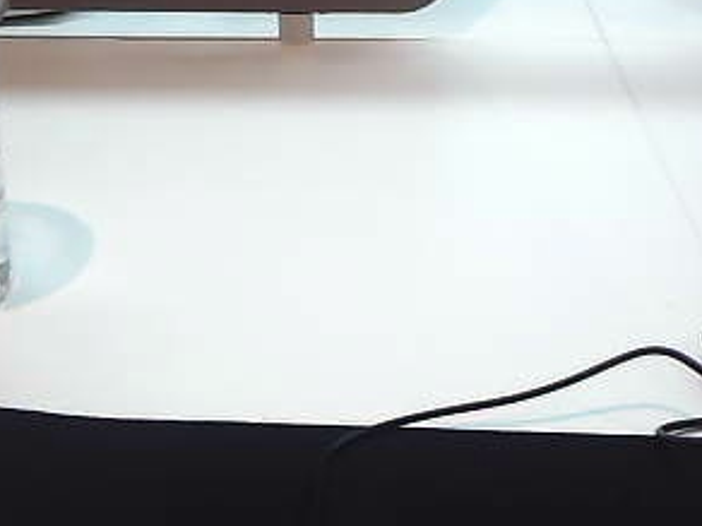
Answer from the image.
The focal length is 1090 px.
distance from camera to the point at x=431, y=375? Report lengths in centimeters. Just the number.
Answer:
38.9
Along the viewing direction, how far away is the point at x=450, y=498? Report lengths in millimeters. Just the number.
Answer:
324
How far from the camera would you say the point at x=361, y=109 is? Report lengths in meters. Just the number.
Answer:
0.612
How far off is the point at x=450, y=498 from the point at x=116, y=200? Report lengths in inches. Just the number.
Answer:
10.2
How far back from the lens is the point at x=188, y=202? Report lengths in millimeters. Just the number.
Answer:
514
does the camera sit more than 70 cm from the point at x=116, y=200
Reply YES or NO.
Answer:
NO
